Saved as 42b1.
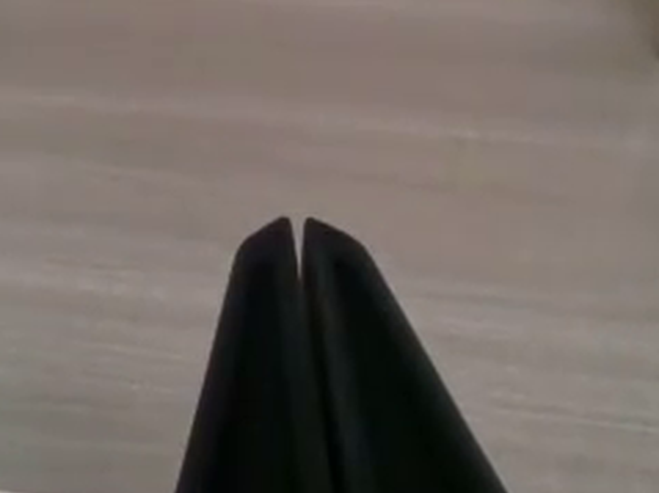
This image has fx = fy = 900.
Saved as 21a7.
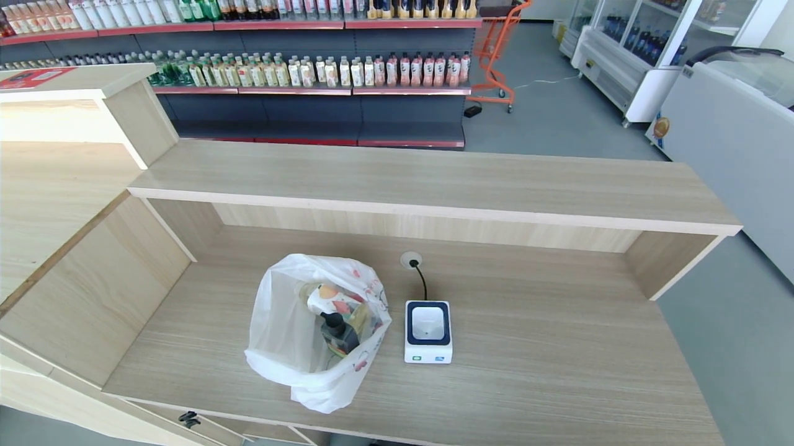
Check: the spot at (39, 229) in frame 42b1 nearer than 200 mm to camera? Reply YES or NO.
NO

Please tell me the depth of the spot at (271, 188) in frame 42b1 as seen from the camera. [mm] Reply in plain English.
The estimated depth of the spot at (271, 188) in frame 42b1 from the camera is 551 mm.

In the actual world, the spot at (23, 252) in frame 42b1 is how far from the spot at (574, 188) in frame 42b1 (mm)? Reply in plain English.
distance from the spot at (23, 252) in frame 42b1 to the spot at (574, 188) in frame 42b1 is roughly 332 mm

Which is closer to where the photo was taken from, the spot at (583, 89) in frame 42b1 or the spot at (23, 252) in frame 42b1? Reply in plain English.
Comparing the spot at (583, 89) in frame 42b1 with the spot at (23, 252) in frame 42b1, the nearer to the camera is the spot at (23, 252) in frame 42b1.

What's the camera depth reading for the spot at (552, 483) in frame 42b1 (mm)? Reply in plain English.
The depth of the spot at (552, 483) in frame 42b1 is 462 mm.

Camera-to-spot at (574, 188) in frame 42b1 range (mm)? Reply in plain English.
From where the picture was taken, the spot at (574, 188) in frame 42b1 is about 569 mm away.

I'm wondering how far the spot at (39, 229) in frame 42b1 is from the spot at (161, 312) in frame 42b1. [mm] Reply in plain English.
The spot at (39, 229) in frame 42b1 lies at a distance from the spot at (161, 312) in frame 42b1 of about 95 mm.

